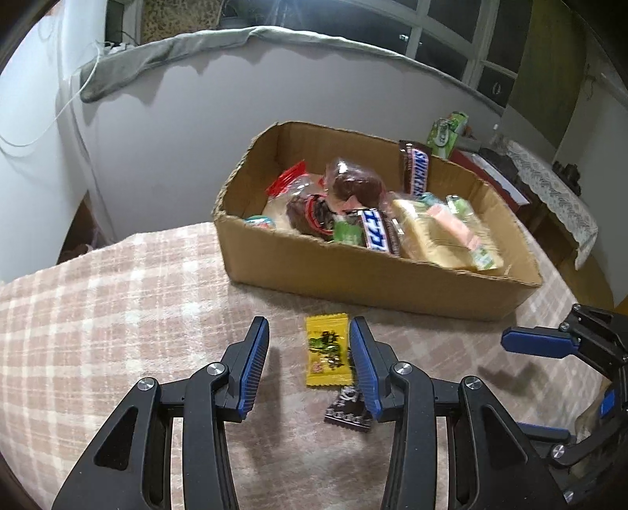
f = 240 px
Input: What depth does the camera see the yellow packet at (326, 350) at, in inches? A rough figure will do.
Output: It's roughly 5 inches from the lens.
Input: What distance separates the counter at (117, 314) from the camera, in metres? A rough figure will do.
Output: It's 0.14 metres away.
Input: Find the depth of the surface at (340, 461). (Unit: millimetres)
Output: Looks like 103 millimetres.
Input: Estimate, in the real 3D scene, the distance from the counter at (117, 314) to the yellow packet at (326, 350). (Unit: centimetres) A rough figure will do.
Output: Close to 15 centimetres.
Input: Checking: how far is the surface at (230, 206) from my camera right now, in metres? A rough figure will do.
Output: About 0.15 metres from the camera.
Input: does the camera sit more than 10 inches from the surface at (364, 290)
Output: No.
